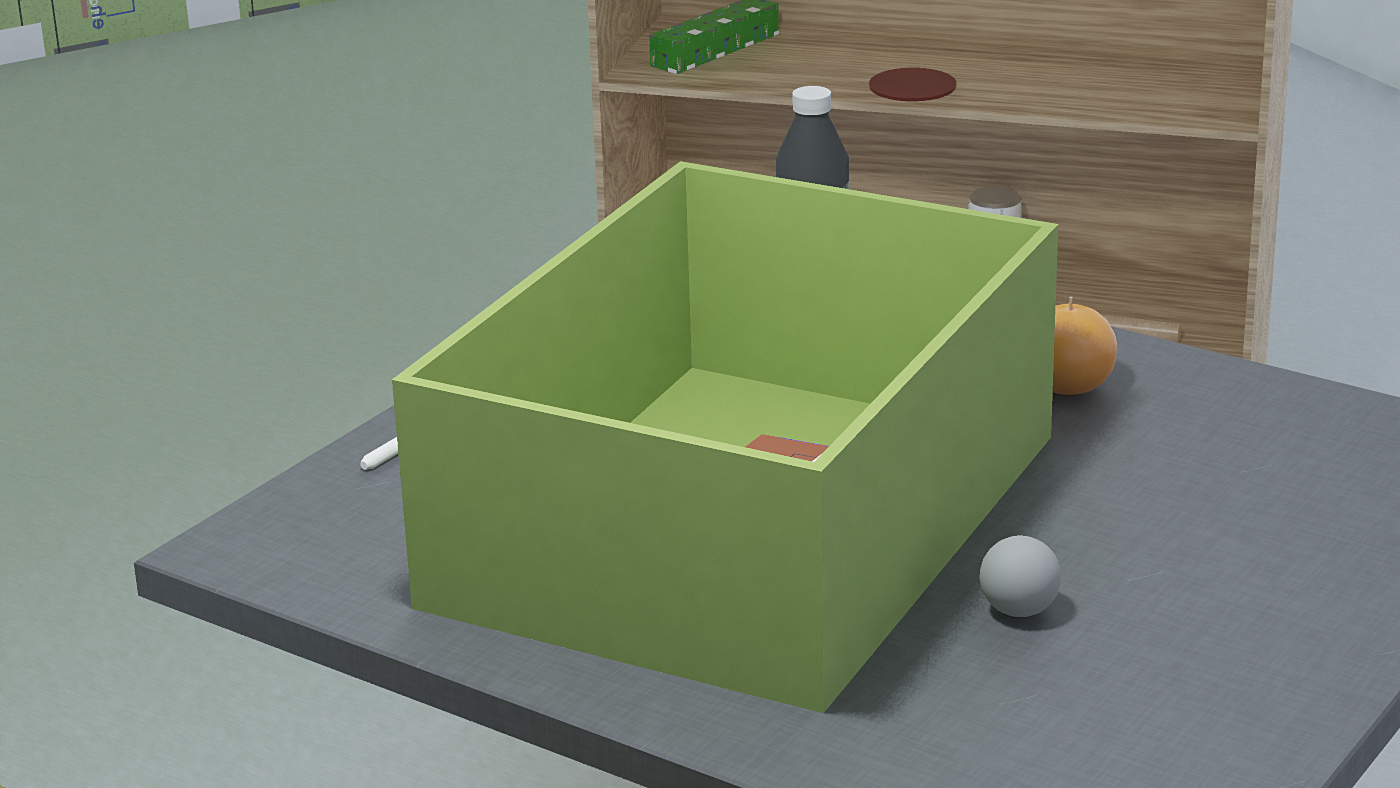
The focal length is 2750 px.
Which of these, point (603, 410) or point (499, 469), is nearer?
point (499, 469)

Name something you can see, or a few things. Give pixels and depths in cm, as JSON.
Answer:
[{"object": "plug", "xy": [380, 455], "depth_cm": 199.8}]

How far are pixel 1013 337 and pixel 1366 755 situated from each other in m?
0.391

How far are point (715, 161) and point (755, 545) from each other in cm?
196.4

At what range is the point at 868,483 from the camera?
66.71 inches

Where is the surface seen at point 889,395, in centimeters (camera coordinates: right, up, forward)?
(11.8, -0.1, 170.7)

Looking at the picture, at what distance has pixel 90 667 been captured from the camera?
10.949 ft

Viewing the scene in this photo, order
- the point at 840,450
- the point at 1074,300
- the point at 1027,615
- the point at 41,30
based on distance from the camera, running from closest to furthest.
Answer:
the point at 840,450
the point at 1027,615
the point at 1074,300
the point at 41,30

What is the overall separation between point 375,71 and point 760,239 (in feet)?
10.656

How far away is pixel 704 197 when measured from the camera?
80.87 inches

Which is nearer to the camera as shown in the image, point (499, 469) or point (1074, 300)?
point (499, 469)

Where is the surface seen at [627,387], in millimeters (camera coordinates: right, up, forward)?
(-54, 5, 2031)

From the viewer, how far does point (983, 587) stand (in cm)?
178.0

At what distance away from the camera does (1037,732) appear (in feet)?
5.488

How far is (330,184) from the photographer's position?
4.694 meters

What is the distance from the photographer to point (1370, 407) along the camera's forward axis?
6.701ft

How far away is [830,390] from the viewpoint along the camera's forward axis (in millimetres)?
2075

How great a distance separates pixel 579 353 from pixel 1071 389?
377 millimetres
